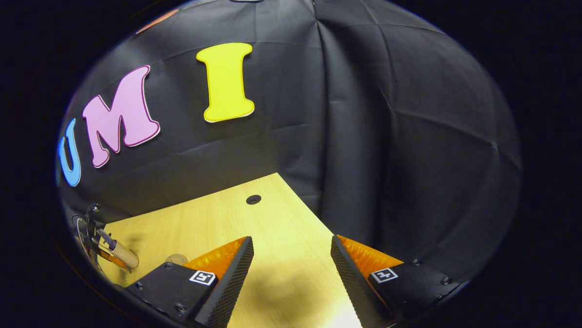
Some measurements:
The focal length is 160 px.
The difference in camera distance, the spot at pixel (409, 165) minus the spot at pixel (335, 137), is -183 mm.
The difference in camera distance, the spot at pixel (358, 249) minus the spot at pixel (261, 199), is -397 mm.
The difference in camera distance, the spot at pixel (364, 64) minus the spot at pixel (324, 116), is -193 mm.
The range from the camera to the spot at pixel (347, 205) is 586 mm.
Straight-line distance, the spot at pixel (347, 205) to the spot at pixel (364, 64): 590 mm.
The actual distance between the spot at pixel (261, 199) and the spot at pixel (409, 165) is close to 472 mm.
